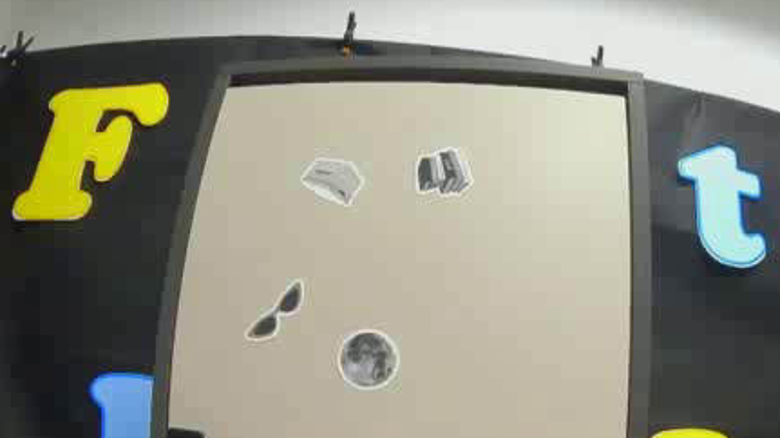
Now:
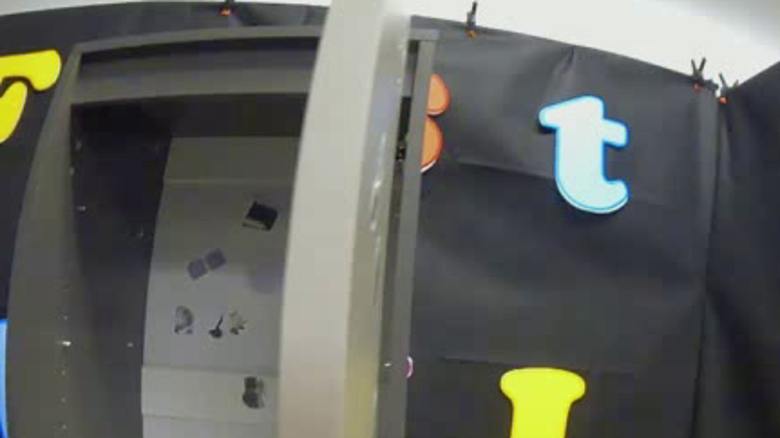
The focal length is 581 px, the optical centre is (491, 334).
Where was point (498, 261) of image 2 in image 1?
hidden
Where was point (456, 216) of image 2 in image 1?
hidden
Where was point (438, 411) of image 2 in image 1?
out of view
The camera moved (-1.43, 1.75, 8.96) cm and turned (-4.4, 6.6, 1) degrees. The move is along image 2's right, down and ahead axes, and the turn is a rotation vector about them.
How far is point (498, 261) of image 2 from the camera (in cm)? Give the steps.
Match in image 1: hidden, so can't triangulate
Estimated depth ≈ 108.1 cm
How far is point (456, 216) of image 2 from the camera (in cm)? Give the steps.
Match in image 1: hidden, so can't triangulate
Estimated depth ≈ 105.4 cm
